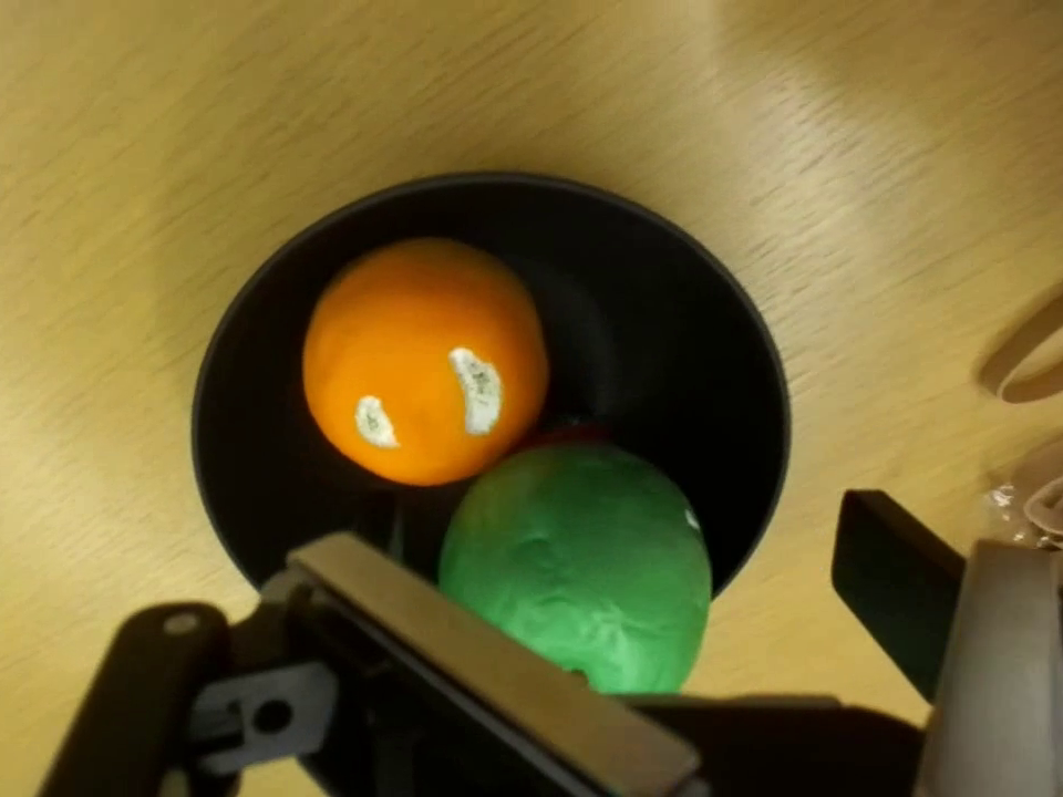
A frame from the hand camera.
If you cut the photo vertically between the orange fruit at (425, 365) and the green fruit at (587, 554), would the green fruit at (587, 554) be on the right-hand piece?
Yes.

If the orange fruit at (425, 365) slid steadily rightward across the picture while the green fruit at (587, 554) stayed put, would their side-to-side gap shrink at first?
Yes.

